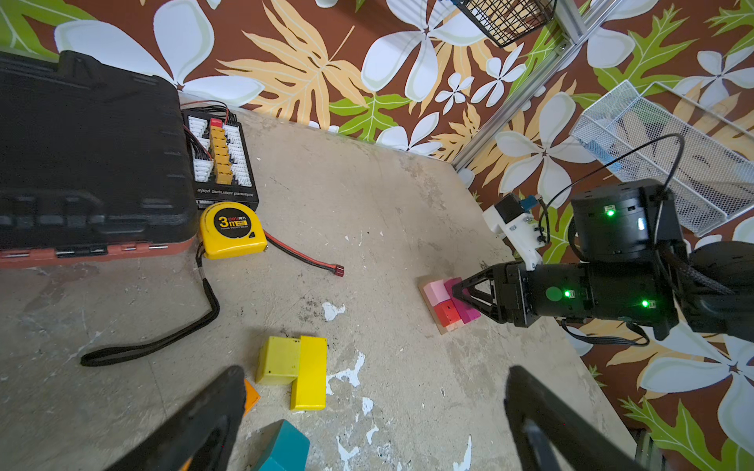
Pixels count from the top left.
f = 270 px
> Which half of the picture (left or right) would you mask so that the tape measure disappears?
left
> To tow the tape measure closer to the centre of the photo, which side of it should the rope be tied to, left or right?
right
